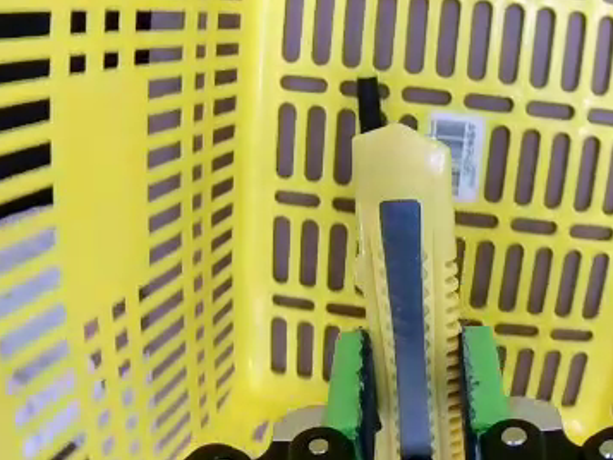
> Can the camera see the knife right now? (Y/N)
Y
